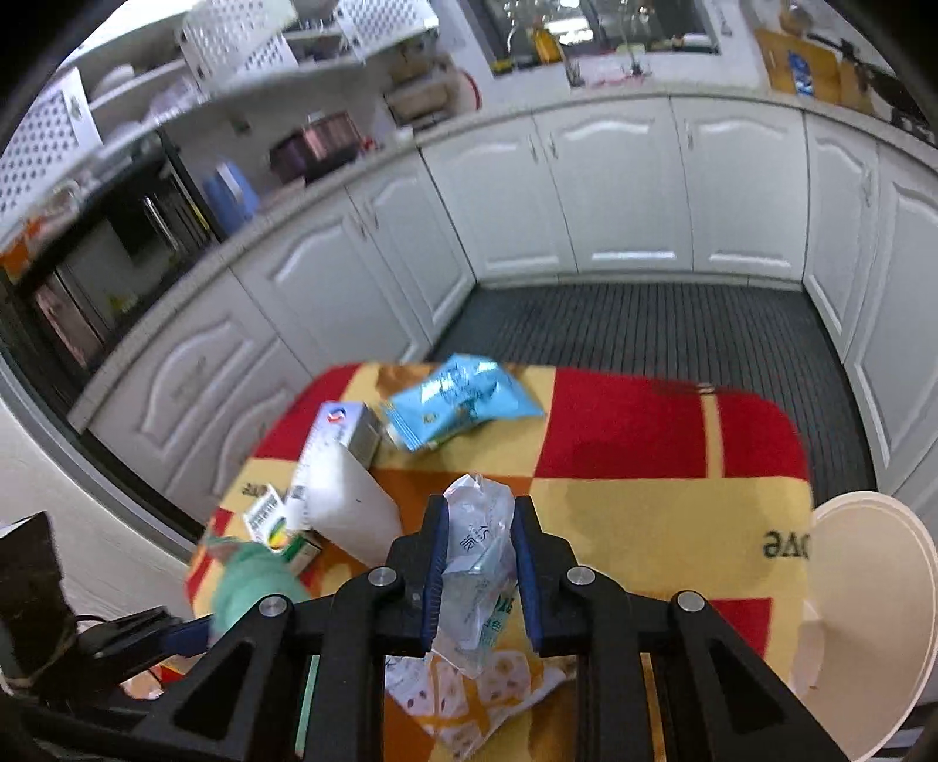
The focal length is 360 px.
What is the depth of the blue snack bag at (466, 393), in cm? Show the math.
Real span ≈ 10.7 cm
Edge pixels: (387, 418), (515, 379)
Span in pixels = √((515 − 387)² + (418 − 379)²) = 134 px
Depth = focal length × real span ÷ span in pixels = 360 × 10.7 ÷ 134 = 28.7 cm
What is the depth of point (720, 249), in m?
0.95
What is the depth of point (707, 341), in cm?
92.5
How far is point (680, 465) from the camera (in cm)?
21.8
